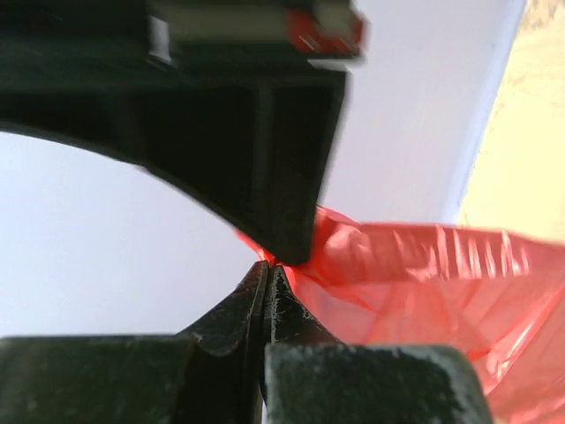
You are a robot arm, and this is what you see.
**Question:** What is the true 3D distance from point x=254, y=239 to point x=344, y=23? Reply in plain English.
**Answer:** approx 0.078 m

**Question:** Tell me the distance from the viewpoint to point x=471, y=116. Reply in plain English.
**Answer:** Looks like 0.576 m.

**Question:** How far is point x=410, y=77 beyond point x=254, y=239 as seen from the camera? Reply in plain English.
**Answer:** Something like 0.430 m.

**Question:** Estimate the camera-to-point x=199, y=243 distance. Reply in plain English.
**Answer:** I'd estimate 0.544 m.

